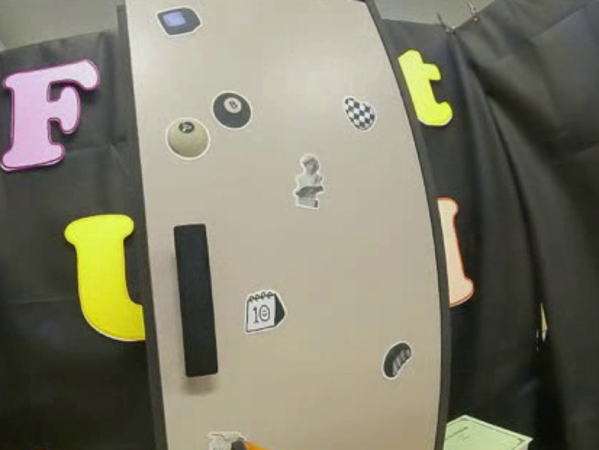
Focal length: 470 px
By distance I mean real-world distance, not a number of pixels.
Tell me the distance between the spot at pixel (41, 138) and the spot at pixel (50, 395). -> Just about 739 millimeters.
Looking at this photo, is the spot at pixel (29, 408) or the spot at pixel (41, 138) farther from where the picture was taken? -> The spot at pixel (41, 138) is deeper.
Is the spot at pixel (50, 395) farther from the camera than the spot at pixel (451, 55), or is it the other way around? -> The spot at pixel (451, 55), it's more distant.
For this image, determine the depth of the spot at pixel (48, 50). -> About 1112 millimeters from the camera.
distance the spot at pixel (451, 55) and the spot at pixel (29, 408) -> About 1647 millimeters.
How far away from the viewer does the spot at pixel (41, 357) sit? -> I'd say 889 millimeters.
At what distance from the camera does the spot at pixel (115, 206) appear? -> Depth: 1001 millimeters.
